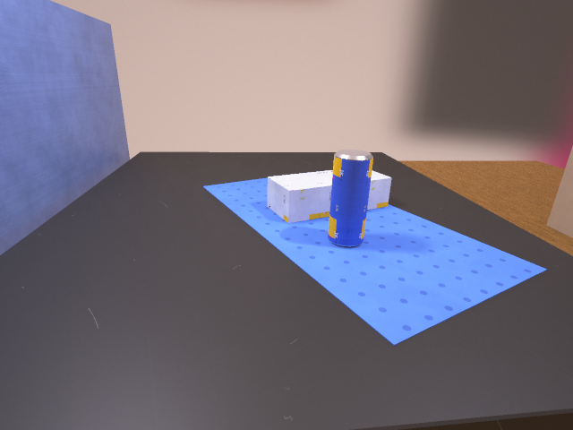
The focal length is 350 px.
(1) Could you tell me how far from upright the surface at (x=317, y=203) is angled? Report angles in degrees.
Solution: 0 degrees
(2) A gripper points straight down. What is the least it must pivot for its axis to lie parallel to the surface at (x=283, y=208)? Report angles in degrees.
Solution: 0 degrees
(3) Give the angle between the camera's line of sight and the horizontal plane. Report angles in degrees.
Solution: 22 degrees
